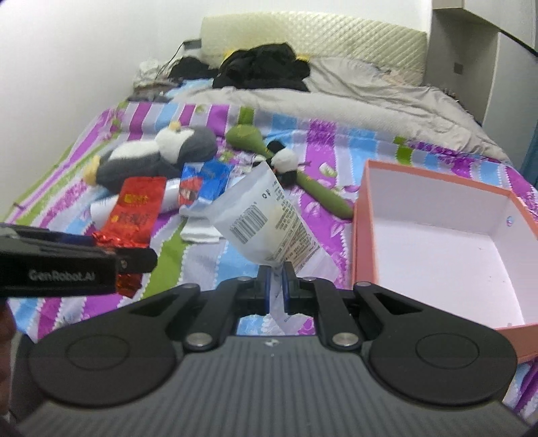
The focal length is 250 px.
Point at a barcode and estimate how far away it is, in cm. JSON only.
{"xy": [253, 219], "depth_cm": 15.0}
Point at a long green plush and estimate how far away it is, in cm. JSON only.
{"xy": [243, 137], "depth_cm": 65.8}
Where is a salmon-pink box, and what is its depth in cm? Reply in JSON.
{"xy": [453, 243], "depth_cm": 38.5}
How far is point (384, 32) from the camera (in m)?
1.418
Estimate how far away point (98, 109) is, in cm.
125.4
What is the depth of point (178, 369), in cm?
4.8
